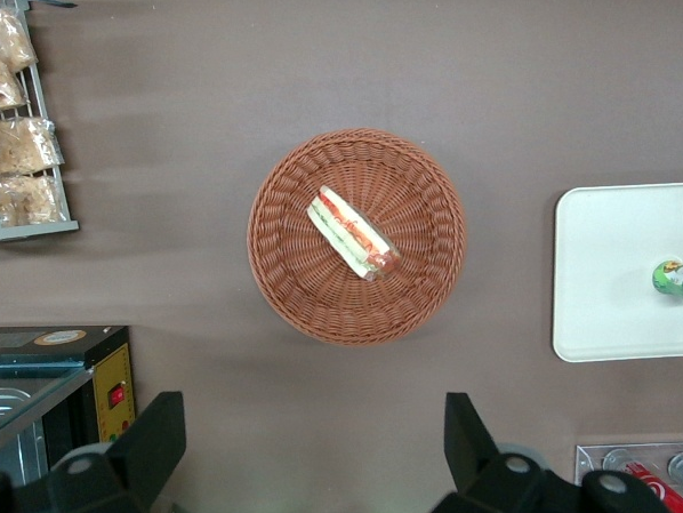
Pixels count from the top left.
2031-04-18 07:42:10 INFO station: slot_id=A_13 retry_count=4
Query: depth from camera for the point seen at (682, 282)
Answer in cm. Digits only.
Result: 56.8
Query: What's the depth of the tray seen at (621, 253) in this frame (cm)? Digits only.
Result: 62.2
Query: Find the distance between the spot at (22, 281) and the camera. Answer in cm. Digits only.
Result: 63.2
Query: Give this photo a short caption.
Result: Wrapped sandwich in a wicker basket
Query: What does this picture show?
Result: A grey tabletop seen from above holds a woven basket with a wrapped sandwich, a white tray with a small green item, a rack of bagged bread, a black and yellow appliance and part of a red-labelled bottle, with black gripper fingers at the bottom edge.
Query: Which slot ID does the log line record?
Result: The slot ID recorded is A_13.
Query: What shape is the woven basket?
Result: Round
